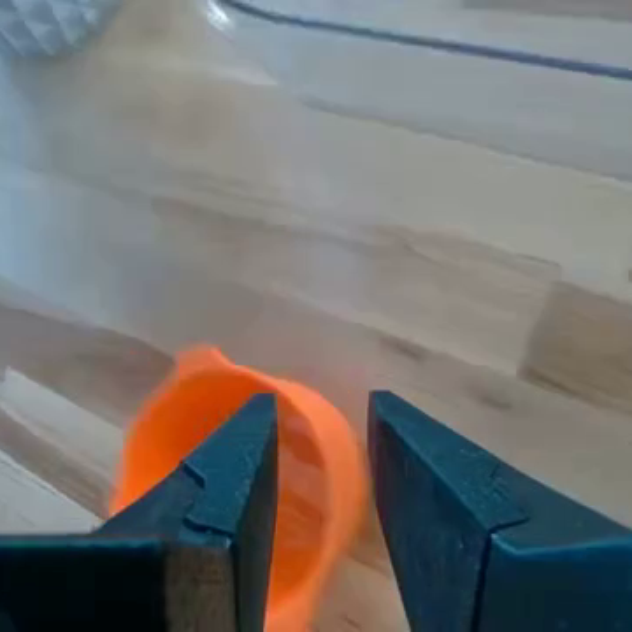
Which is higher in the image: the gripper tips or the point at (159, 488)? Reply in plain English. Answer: The gripper tips are higher in the image.
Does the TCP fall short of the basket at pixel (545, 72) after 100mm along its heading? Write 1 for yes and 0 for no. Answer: 1
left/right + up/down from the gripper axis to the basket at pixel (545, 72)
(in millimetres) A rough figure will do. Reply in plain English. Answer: 93mm to the right and 68mm up should do it.
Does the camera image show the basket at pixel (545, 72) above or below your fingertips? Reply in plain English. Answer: The basket at pixel (545, 72) appears above the fingertips in the camera image.
